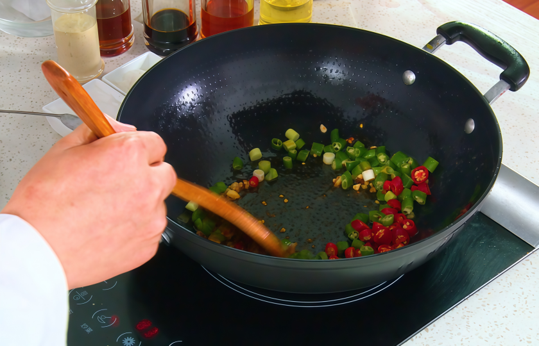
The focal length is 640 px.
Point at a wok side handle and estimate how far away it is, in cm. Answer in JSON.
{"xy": [487, 52], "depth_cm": 58.2}
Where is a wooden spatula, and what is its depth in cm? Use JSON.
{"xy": [181, 185], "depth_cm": 43.4}
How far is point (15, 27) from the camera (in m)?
0.70
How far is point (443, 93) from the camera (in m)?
0.60
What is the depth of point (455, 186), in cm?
57.3
